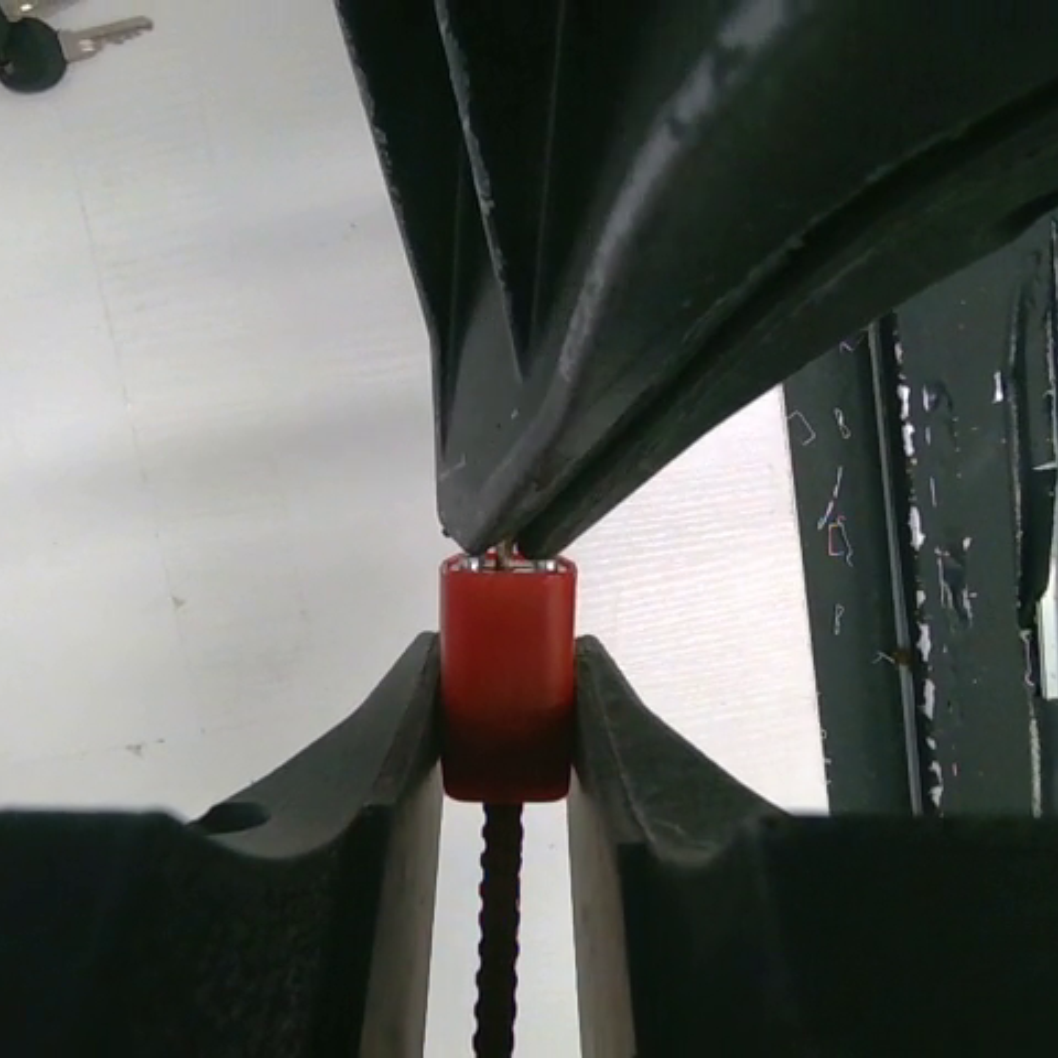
1. What would a ruler say the red lock at (x=508, y=607) is, lengthwise? Round it.
3 centimetres
2. 4 centimetres wide hole, the red lock at (x=508, y=607) pass or not
Yes
3. Which object has the greater depth, the red lock at (x=508, y=607) or the key at (x=42, y=49)?
The key
4. Could you work out the distance between the key at (x=42, y=49) and the red lock at (x=508, y=607)? Round it.
29 centimetres
